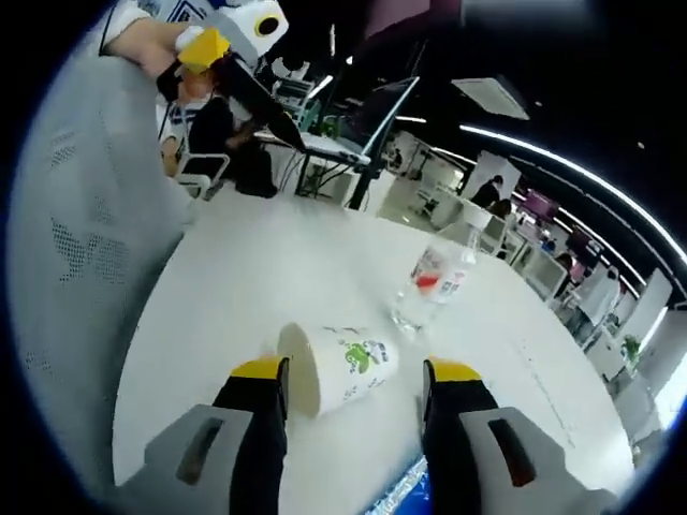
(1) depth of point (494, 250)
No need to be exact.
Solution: That's 2.43 metres.
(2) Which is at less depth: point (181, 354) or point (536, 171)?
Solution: That would be point (181, 354).
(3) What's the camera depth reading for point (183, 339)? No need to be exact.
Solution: Estimated at 0.15 metres.
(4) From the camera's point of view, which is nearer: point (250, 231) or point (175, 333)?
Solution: Point (175, 333).
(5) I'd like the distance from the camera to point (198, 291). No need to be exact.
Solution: 0.19 metres, roughly.
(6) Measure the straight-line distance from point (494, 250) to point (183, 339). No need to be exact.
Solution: That's roughly 2.98 metres.
